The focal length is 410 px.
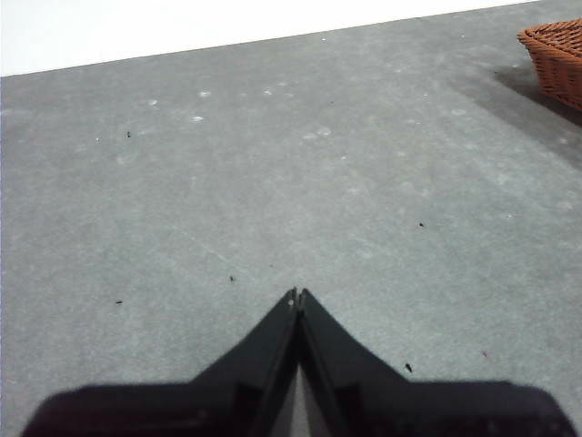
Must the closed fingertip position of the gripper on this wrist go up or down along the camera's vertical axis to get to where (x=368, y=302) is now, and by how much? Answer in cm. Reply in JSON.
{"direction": "down", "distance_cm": 2.5}

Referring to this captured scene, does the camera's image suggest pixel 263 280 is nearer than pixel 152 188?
Yes

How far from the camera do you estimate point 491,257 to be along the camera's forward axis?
0.283m

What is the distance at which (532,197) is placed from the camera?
0.332 metres

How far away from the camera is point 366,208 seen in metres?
0.332

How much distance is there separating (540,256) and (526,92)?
0.291 meters

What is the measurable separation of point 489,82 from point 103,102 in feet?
1.606

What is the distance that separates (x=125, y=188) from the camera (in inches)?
14.71

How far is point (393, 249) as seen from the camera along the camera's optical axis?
0.293 m

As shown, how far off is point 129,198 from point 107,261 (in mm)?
79

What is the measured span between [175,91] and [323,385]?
21.21 inches

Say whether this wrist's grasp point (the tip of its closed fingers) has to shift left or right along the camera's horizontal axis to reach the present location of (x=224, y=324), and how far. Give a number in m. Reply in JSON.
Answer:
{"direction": "left", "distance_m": 0.045}

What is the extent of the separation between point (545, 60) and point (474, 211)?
0.232m

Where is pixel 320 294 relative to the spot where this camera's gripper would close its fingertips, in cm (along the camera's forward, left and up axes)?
(13.1, -1.5, -2.1)

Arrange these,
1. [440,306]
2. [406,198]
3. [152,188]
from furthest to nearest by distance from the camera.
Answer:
[152,188] → [406,198] → [440,306]

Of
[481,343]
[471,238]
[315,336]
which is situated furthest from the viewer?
[471,238]

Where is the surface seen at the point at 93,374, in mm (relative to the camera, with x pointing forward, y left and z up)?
(228, 112, -85)

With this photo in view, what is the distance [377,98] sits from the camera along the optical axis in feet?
1.637

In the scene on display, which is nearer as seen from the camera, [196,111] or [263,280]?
[263,280]

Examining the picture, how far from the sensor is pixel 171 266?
292mm

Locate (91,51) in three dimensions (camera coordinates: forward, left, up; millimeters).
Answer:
(652, 325, 264)

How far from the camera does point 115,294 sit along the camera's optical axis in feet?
0.898

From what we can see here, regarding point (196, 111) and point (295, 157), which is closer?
point (295, 157)

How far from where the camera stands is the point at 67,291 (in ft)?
0.909

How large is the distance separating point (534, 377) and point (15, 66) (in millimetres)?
765

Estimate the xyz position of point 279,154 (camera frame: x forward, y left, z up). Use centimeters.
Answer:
(40.8, 1.8, 6.4)

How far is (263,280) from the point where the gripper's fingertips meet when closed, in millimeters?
146
